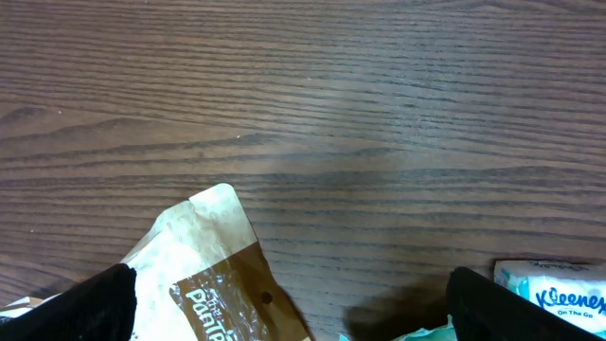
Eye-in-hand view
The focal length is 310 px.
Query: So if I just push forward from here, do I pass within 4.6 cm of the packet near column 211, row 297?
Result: no
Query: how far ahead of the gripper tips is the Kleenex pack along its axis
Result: ~3.7 cm
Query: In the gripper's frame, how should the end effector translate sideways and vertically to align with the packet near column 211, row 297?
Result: left: 5.4 cm, down: 7.6 cm
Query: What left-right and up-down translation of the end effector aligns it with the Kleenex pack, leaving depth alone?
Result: right: 12.3 cm, down: 3.8 cm
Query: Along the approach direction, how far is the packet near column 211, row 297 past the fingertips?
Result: ~6.3 cm
